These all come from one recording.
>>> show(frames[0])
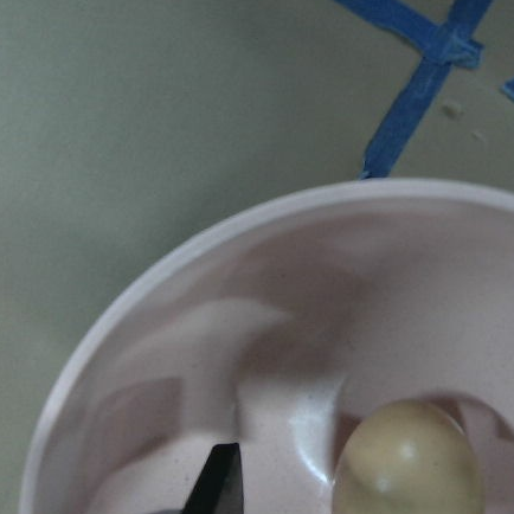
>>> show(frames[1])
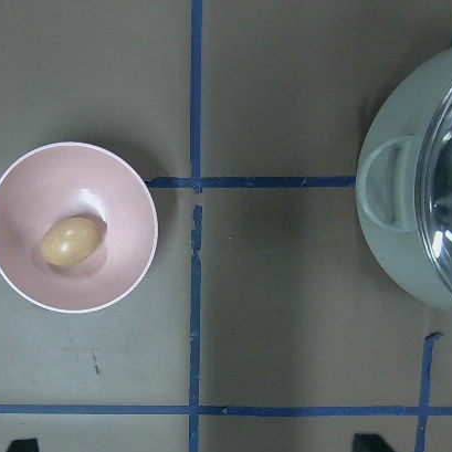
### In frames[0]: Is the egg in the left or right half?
right

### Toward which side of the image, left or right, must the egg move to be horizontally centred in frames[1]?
right

